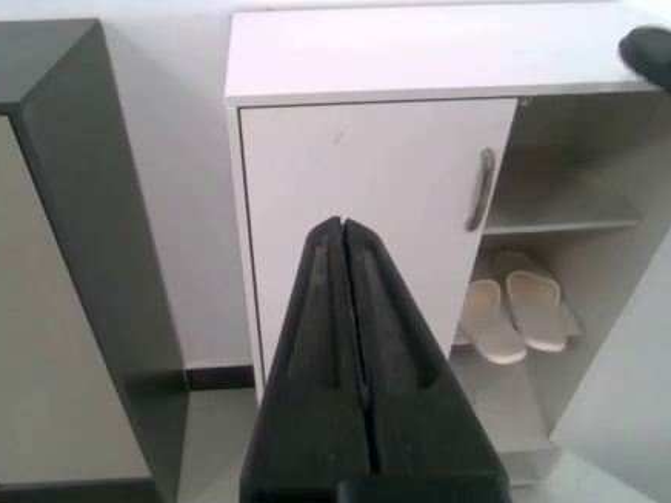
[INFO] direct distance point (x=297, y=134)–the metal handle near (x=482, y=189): 19 centimeters
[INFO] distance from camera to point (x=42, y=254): 47 centimeters
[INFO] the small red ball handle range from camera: not in view
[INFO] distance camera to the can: not visible
